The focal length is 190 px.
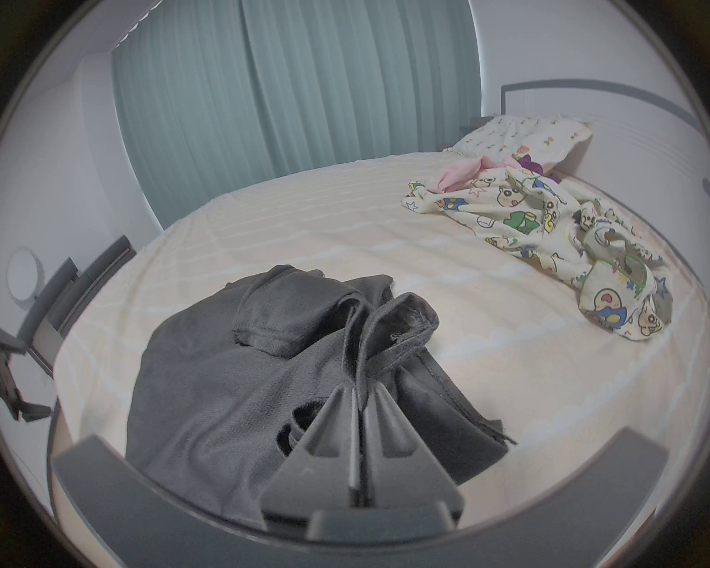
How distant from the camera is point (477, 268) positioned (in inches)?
7.54

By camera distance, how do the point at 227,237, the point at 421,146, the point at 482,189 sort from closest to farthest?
the point at 482,189 → the point at 227,237 → the point at 421,146

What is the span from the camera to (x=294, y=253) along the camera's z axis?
0.28 metres

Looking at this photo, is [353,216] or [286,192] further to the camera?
[286,192]

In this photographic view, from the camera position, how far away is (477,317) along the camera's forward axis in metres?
0.15

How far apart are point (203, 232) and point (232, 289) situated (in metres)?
0.52

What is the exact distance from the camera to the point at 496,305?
0.499ft

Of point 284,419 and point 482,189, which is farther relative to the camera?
point 482,189

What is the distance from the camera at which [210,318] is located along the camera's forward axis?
0.515 ft

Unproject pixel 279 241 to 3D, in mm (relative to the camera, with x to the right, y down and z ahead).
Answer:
(-133, -76, 322)

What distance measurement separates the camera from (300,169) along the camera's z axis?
133.7 centimetres

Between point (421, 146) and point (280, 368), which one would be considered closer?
point (280, 368)

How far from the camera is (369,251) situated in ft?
0.81

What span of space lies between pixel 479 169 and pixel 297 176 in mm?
939

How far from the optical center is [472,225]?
9.73 inches

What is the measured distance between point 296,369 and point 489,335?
0.485 ft

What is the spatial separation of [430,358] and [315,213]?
0.37 meters

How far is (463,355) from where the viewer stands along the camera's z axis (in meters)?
0.13

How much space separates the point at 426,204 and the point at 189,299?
0.42 meters

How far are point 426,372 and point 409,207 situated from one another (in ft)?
0.99

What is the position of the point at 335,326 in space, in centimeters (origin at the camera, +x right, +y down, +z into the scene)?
(-1.2, 2.7, 12.3)

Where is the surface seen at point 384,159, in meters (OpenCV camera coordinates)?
(0.164, -0.681, 0.928)

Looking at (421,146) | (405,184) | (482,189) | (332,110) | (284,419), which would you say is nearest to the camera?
(284,419)
